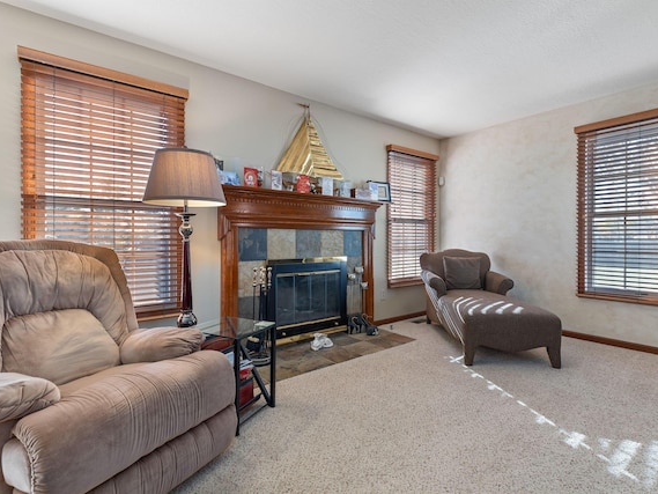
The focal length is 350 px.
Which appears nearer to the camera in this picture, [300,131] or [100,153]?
[100,153]

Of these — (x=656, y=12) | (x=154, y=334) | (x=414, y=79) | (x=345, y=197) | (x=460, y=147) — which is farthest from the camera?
(x=460, y=147)

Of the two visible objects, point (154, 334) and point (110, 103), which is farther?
point (110, 103)

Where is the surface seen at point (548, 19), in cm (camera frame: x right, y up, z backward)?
(145, 151, -229)

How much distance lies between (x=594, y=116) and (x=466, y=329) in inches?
107

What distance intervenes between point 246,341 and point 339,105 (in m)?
2.67

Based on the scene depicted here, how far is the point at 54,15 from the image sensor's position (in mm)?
2290

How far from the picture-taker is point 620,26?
2.38 meters

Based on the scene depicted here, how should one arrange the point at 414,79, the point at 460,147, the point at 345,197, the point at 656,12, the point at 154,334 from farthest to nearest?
1. the point at 460,147
2. the point at 345,197
3. the point at 414,79
4. the point at 656,12
5. the point at 154,334

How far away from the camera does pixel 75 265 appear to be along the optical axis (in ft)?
5.76

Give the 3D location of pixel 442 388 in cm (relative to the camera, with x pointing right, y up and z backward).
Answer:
(82, -102, -250)

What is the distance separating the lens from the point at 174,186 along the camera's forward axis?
185cm

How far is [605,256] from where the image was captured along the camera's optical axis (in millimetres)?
3595

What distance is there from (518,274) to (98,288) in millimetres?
4285

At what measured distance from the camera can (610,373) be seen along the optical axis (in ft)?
9.08

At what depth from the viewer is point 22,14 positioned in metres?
2.22

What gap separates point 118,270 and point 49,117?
4.14 ft

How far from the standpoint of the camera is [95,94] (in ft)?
8.12

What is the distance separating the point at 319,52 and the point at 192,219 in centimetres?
169

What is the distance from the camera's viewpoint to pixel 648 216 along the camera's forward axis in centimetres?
333

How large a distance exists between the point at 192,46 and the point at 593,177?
13.3ft

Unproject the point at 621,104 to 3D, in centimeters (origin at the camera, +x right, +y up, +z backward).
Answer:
(292, 142, -346)

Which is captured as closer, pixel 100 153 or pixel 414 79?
pixel 100 153
